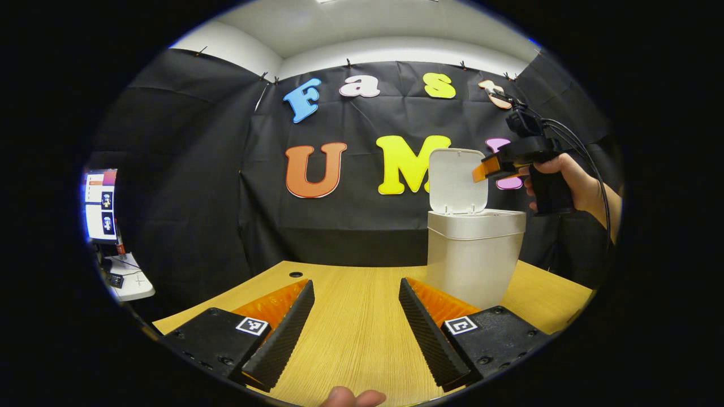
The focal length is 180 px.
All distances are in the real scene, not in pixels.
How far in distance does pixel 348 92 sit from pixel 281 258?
987 mm

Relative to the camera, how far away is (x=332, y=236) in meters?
0.728

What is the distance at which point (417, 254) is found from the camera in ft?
2.245

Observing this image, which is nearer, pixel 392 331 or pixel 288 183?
pixel 392 331

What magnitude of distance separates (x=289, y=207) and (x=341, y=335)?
62.9 centimetres

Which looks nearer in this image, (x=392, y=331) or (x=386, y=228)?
(x=392, y=331)

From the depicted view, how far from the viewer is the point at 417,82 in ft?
2.266

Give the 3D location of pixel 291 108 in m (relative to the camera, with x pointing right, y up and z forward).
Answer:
(-0.370, 0.614, 0.792)

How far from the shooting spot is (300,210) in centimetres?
75.2

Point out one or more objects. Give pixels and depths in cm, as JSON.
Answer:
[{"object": "table", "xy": [356, 333], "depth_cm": 27.9}]

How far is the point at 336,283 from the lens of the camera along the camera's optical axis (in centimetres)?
51.7

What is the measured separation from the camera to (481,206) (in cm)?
42.8

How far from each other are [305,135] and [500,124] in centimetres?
103.1

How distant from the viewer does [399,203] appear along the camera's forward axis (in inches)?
28.16

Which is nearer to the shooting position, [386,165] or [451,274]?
[451,274]

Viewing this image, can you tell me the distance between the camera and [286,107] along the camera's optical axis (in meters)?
0.793

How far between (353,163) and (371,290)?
56.5 centimetres

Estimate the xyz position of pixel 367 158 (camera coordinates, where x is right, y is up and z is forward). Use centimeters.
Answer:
(3.7, 23.9, 74.6)
